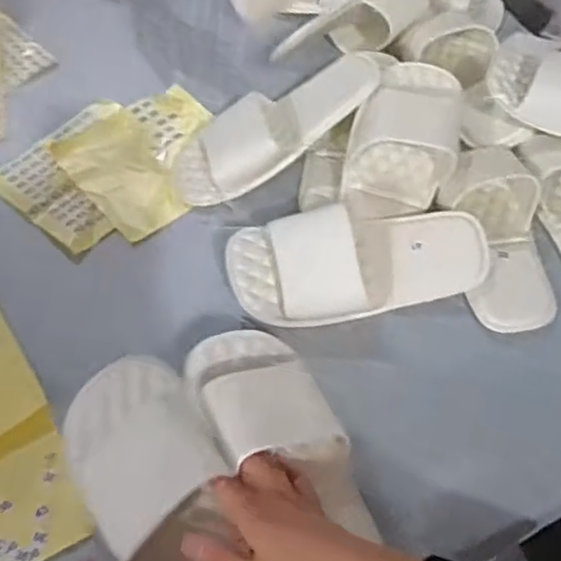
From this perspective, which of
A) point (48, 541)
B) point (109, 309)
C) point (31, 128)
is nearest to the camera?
point (48, 541)

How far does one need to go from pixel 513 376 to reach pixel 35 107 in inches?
23.35

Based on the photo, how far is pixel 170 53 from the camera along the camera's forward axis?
2.632 ft

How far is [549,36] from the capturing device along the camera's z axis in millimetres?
745

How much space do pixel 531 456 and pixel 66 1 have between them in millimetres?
767

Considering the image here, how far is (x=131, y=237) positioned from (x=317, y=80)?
10.62 inches

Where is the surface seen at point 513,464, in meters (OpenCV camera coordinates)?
(0.192, 0.152, 0.509)

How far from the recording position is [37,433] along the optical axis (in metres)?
0.523

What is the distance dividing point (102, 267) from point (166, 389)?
0.197 metres

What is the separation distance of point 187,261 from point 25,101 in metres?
0.296

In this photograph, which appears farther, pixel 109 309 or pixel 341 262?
pixel 109 309

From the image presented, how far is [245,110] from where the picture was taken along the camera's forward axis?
67.3 cm

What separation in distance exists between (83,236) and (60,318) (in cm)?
9.0

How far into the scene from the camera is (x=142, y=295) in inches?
24.53

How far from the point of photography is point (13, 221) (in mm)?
651

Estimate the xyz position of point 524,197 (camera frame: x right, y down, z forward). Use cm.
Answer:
(24.5, -8.2, 63.9)

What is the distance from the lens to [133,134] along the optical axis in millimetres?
717

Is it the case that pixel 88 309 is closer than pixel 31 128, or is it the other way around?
pixel 88 309

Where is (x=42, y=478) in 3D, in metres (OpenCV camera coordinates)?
(-0.191, 0.160, 0.505)

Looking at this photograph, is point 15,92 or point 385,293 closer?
point 385,293

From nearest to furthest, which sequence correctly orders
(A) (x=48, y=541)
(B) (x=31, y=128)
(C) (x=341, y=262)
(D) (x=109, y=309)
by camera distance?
(A) (x=48, y=541) < (C) (x=341, y=262) < (D) (x=109, y=309) < (B) (x=31, y=128)

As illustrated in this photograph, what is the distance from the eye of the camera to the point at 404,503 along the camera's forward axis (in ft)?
1.642

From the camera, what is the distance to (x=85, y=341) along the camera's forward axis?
1.962 ft
